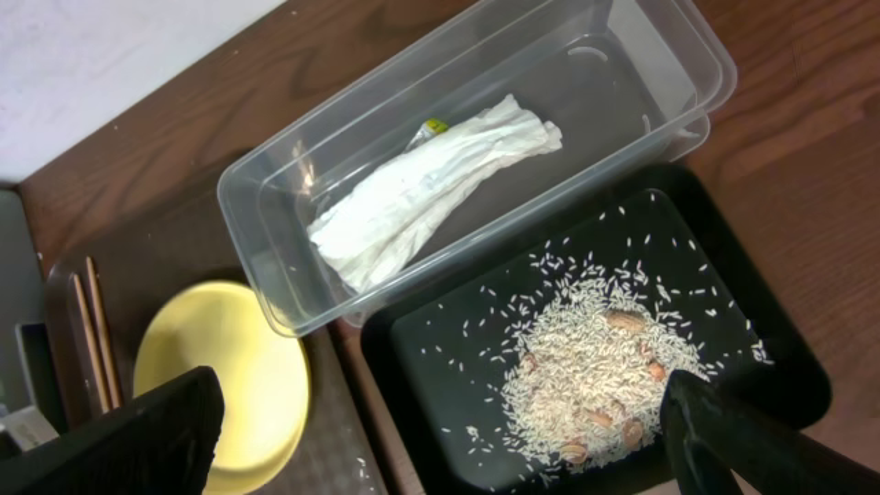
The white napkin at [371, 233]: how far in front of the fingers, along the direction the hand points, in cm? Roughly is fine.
25 cm.
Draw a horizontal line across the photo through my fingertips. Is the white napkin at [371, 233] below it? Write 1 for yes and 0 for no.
0.
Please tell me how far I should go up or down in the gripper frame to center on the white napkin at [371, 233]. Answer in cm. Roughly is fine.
6 cm down.
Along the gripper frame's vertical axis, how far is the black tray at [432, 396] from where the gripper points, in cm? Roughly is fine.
19 cm down.
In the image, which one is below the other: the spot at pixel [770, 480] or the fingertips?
The spot at pixel [770, 480].
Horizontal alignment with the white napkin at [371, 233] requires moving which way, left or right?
Left.
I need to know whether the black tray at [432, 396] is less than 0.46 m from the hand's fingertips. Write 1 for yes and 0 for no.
1
